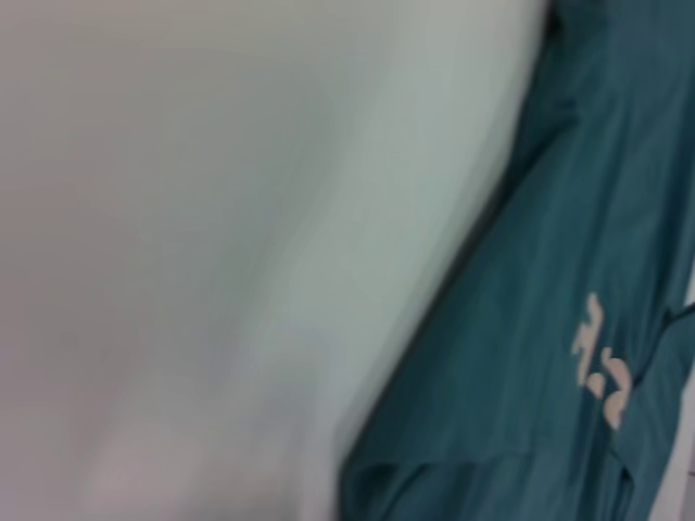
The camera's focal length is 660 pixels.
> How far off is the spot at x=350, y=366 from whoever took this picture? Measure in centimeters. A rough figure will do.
Approx. 20 centimeters.
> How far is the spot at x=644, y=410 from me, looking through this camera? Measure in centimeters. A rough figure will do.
Approx. 51 centimeters.
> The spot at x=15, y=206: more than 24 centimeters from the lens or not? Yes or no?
No.
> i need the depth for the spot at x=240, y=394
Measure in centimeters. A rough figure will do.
Approx. 16 centimeters.
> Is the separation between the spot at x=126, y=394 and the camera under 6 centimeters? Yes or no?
No.
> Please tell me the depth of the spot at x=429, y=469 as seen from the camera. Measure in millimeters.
Approx. 230 millimeters.
